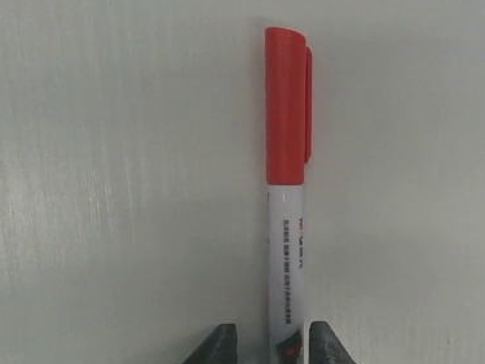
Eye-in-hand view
1. Check the distance from my fingertips to the pen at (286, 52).
[a] 3 inches [b] 5 inches
a
